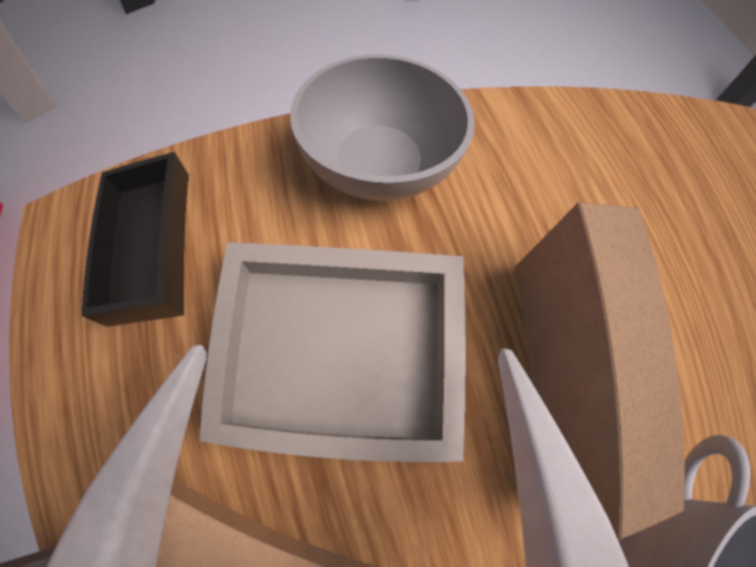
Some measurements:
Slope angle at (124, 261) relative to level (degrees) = 0 degrees
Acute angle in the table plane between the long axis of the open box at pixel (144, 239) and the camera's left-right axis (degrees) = 80 degrees
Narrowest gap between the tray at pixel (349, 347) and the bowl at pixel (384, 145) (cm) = 2.5 centimeters
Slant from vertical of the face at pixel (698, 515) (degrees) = 1 degree
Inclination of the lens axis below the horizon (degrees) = 71 degrees
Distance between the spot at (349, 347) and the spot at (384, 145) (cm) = 11.5 centimeters
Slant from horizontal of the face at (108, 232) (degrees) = 90 degrees
